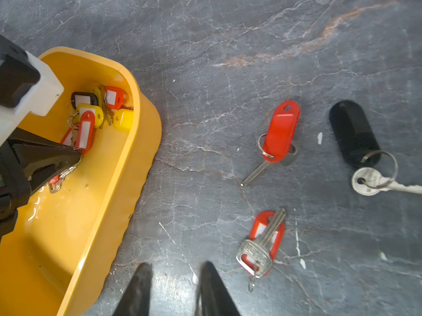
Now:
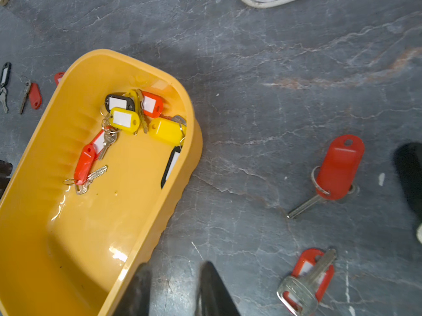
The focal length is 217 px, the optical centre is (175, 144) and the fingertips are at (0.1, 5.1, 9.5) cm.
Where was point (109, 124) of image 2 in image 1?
[76, 121]
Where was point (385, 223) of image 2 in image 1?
[325, 177]
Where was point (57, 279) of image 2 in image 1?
[35, 276]
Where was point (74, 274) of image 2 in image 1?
[52, 271]
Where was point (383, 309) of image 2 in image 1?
[329, 256]
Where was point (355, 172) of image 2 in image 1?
[293, 134]
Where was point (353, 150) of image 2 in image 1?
[291, 114]
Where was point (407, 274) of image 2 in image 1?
[347, 221]
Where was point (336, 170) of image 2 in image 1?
[278, 134]
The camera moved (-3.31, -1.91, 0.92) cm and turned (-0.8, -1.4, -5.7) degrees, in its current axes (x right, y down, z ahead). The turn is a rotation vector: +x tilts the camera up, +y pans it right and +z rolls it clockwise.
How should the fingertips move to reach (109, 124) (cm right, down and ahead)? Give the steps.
In image 1: (76, 121)
Lens distortion: small
Without the rotation = (76, 121) rotated by (0.8, 1.4, 5.7) degrees = (85, 109)
Disparity in x = 85 - 109 = -24 px
Pixels from centre = 85 - 175 = -90 px
Depth = (focal length * move right - pixels from centre * move ahead) / disparity = (217 * (-3.31) - (-90) * 0.92) / (-24) = (-718.27 - (-82.8)) / (-24) = -635.47 / (-24) = 26.5 cm
Right of the camera: about -8.0 cm
Down from the camera: about -2.2 cm
From the fingertips = (right, down, depth) - fingertips = (-8.0, -2.2, 26.5) - (0.1, 5.1, 9.5) = (-8.1, -7.3, 17.0) cm
Between the fingers? no
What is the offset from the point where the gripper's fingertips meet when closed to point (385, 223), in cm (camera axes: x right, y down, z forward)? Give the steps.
In image 1: (325, 177)
Lens distortion: small
Without the rotation = (325, 177) rotated by (0.8, 1.4, 5.7) degrees = (329, 190)
Disparity in x = 329 - 385 = -56 px
Pixels from centre = 329 - 175 = 154 px
Depth = (focal length * move right - pixels from centre * move ahead) / disparity = (217 * (-3.31) - 154 * 0.92) / (-56) = (-718.27 - 141.68) / (-56) = -859.95 / (-56) = 15.4 cm
Right of the camera: about 15.0 cm
Down from the camera: about 5.3 cm
From the fingertips = (right, down, depth) - fingertips = (15.0, 5.3, 15.4) - (0.1, 5.1, 9.5) = (14.9, 0.2, 5.9) cm
Between the fingers? no
